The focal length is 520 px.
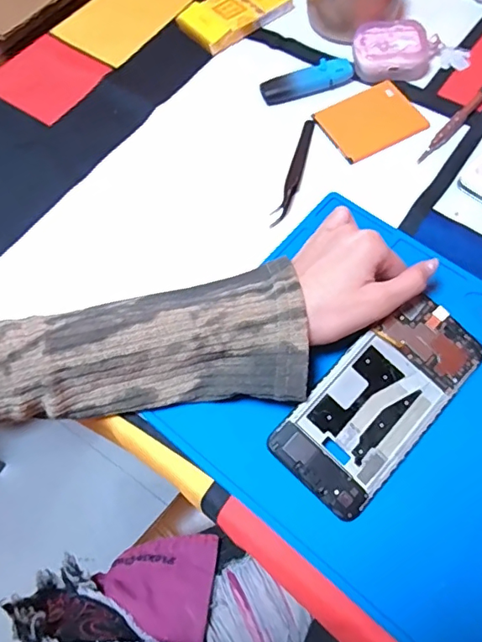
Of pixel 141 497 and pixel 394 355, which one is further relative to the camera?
pixel 141 497

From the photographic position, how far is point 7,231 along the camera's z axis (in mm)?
431

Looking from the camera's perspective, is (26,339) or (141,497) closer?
(26,339)

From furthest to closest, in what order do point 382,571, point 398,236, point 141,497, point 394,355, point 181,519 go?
point 141,497 > point 181,519 > point 398,236 > point 394,355 > point 382,571

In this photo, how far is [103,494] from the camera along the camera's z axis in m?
1.172

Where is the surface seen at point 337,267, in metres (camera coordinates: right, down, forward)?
(0.061, -0.033, 0.322)

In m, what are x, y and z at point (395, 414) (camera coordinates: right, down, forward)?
(0.100, 0.061, 0.327)

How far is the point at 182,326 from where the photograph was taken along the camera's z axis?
1.060ft

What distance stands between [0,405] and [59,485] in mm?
934

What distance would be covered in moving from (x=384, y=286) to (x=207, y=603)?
317mm

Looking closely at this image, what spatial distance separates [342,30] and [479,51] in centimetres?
13.0

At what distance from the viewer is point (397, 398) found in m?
0.330

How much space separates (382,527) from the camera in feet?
1.033

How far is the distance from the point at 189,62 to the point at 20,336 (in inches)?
12.52

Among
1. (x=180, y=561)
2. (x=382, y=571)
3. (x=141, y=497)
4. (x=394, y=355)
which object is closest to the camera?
(x=382, y=571)

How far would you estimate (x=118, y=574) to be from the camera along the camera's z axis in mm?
481

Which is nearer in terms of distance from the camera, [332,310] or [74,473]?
[332,310]

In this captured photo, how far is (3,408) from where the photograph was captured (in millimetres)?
333

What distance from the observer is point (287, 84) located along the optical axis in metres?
0.464

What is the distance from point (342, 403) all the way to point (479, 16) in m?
0.425

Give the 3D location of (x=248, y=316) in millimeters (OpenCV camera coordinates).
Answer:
(5, -2, 321)

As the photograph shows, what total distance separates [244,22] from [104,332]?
1.162 feet

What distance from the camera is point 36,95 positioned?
1.626 ft
